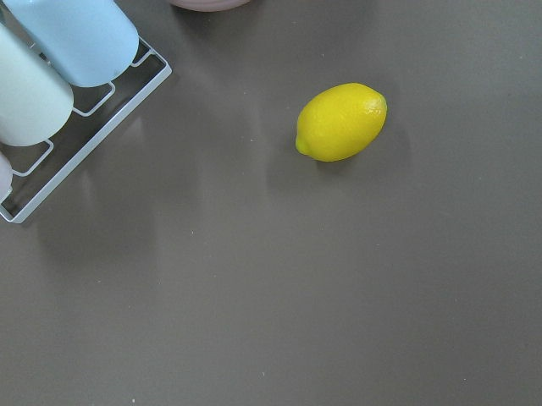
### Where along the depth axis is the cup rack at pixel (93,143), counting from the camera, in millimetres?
Approximately 403 millimetres

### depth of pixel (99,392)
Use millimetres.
Approximately 368 millimetres

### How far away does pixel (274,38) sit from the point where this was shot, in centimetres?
Approximately 41.7 centimetres

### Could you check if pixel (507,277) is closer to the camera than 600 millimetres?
Yes

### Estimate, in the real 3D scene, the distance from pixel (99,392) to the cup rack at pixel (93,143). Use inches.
Approximately 9.6 inches

